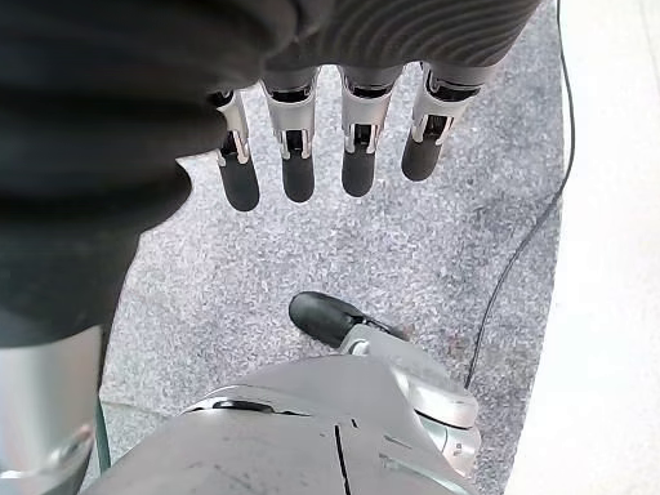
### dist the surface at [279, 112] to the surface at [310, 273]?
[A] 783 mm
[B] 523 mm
[B]

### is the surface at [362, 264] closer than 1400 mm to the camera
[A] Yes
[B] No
[A]

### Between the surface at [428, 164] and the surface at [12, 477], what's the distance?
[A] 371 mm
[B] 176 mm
[B]

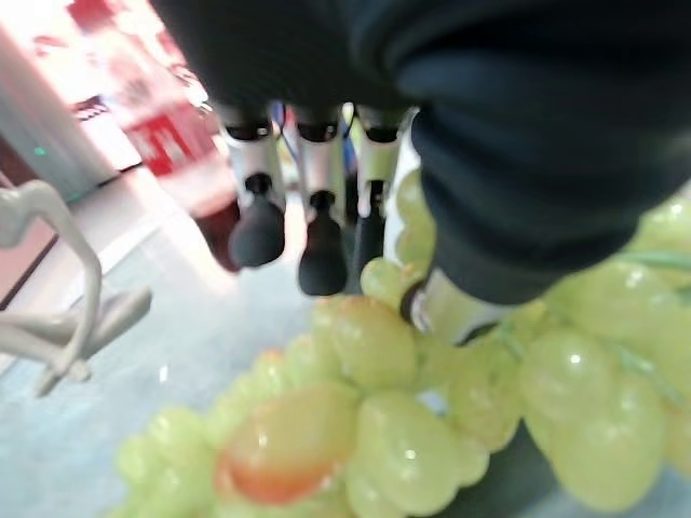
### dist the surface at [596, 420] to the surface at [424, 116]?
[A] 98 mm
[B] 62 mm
[A]

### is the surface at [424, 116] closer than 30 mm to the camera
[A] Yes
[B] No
[B]

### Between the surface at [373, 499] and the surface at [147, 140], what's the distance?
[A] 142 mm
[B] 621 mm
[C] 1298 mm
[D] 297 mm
[D]

